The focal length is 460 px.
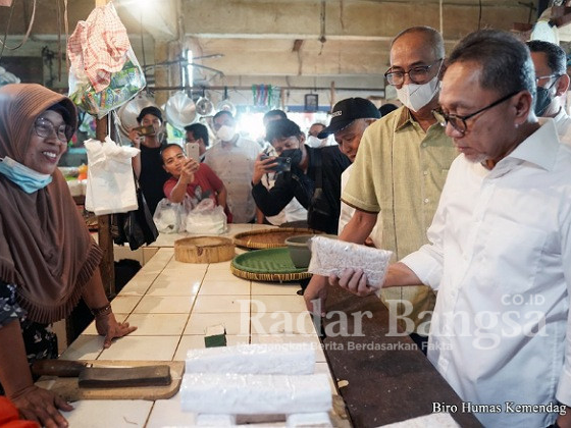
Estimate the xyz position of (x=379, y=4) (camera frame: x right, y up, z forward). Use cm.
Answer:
(151, 335, 741)

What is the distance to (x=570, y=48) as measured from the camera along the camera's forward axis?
5.63 m

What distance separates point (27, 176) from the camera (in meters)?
1.67

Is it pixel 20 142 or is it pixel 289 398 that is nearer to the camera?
pixel 289 398

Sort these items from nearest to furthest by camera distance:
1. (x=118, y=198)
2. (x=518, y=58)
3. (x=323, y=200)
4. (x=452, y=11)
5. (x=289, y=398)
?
(x=289, y=398)
(x=518, y=58)
(x=118, y=198)
(x=323, y=200)
(x=452, y=11)

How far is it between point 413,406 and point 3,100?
1.72 m

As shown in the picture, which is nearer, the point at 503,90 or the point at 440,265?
the point at 503,90

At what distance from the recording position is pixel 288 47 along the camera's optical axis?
1110 centimetres

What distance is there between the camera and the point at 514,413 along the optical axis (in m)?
1.47

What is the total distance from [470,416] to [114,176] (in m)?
2.03

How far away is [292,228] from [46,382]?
7.03 ft

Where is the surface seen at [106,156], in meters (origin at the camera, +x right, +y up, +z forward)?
(-0.95, 0.31, 2.46)

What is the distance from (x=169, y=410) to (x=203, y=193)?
2914mm

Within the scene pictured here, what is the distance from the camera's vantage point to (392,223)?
2187 mm

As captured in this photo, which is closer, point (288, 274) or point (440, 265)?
point (440, 265)

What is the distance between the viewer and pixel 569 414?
1.37m

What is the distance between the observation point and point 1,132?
5.44 feet

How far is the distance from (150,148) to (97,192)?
2.47 m

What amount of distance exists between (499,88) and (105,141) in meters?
1.99

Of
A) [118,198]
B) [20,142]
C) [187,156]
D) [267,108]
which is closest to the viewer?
[20,142]

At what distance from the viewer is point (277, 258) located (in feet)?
9.34

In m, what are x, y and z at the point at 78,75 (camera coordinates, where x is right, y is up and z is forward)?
(-1.07, 0.72, 2.40)

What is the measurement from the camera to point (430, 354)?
5.82ft
